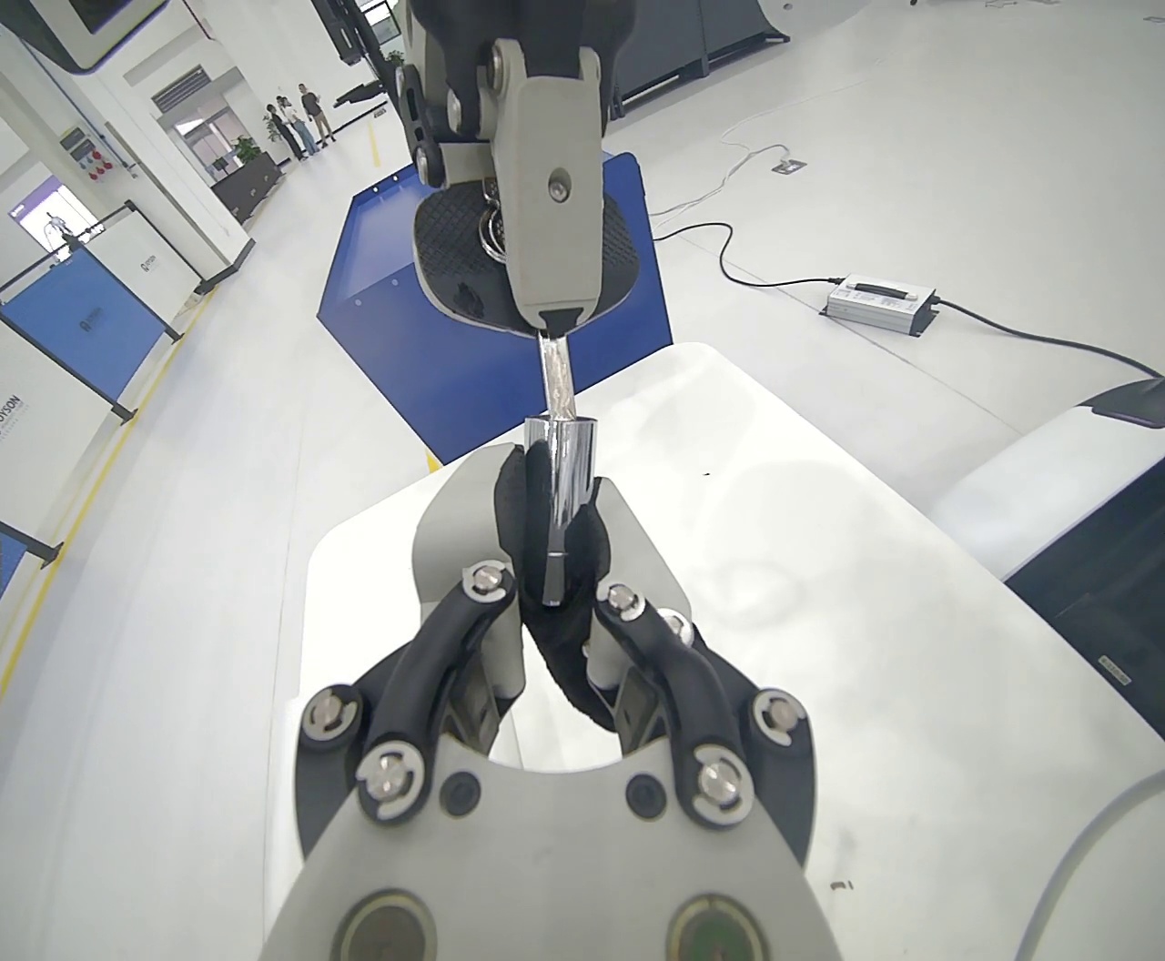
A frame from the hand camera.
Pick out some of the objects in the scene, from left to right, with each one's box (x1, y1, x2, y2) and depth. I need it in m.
1. white partition panel: [86, 212, 199, 323]; 4.075 m
2. green potted plant: [234, 136, 263, 165]; 5.269 m
3. blue partition panel: [318, 154, 671, 463]; 0.603 m
4. silver power adapter: [823, 275, 936, 337]; 1.195 m

